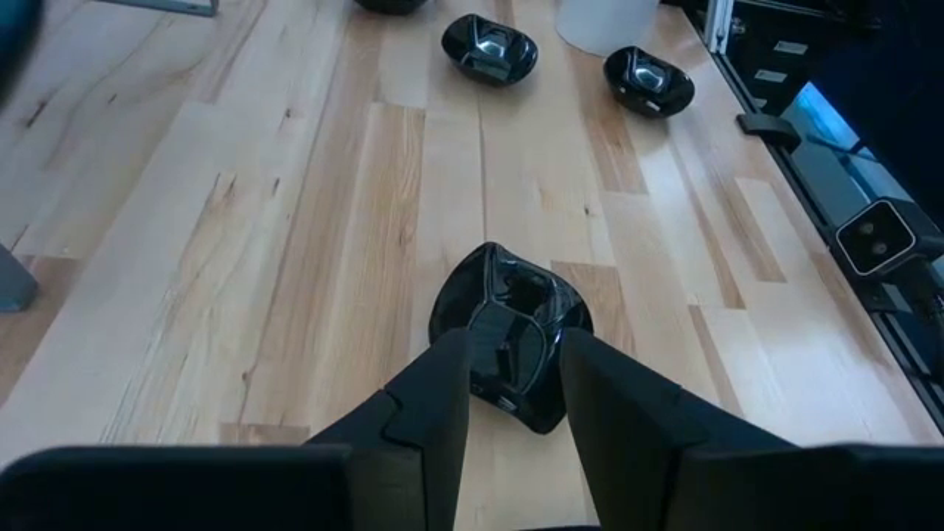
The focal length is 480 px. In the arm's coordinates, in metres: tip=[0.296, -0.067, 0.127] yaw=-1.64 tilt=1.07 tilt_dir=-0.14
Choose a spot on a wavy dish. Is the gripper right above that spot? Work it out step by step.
Wavy dish: at (508, 332)
Where the gripper would land: (458, 513)
Error right in the image ≈ 0.018 m
Error up in the image ≈ 0.071 m
Image right, in the arm's axes = (cos(yaw), sin(yaw)) = (cos(-1.64), sin(-1.64)) = (-0.069, -0.998)
Image up, in the arm's axes = (-sin(yaw), cos(yaw)) = (0.998, -0.069)
Move = error right × image right + error up × image up = 0.018 × (-0.069, -0.998) + 0.071 × (0.998, -0.069) = (0.070, -0.023) m
Target = tip + move = (0.296, -0.067) + (0.070, -0.023) = (0.366, -0.090) m
Length of the move = √(0.070² + (-0.023)²) = 0.074 m
Lined up (within 0.02 m)? 0.074 ≥ 0.02, so no
